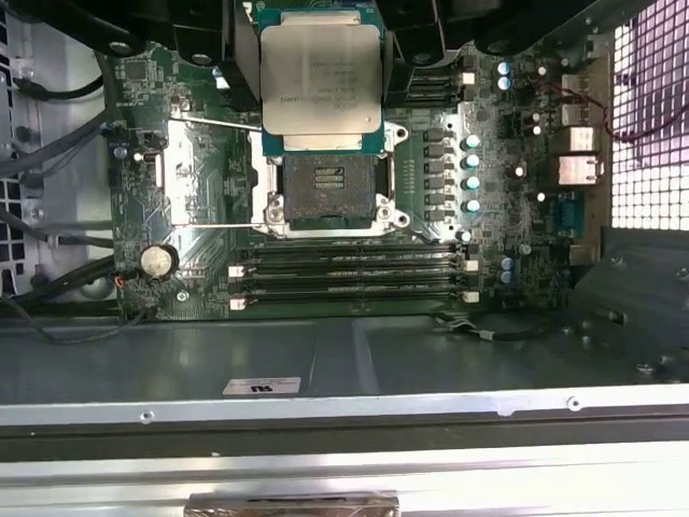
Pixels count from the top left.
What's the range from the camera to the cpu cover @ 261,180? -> roughly 10.7 inches
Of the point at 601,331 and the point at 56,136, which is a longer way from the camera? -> the point at 56,136
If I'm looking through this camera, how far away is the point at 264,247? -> roughly 11.0 inches
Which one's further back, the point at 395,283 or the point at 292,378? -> the point at 395,283
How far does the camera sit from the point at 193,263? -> roughly 11.0 inches
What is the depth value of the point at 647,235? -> roughly 8.5 inches
